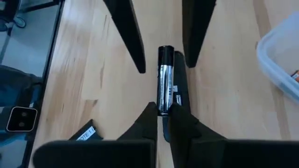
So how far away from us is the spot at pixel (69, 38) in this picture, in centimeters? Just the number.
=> 33.7
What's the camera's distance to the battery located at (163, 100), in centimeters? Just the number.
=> 9.4
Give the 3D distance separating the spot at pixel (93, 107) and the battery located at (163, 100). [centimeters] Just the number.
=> 21.2
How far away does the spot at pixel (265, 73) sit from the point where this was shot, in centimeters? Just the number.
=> 20.8
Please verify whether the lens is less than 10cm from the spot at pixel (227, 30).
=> no
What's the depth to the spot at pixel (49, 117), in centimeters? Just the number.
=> 29.5
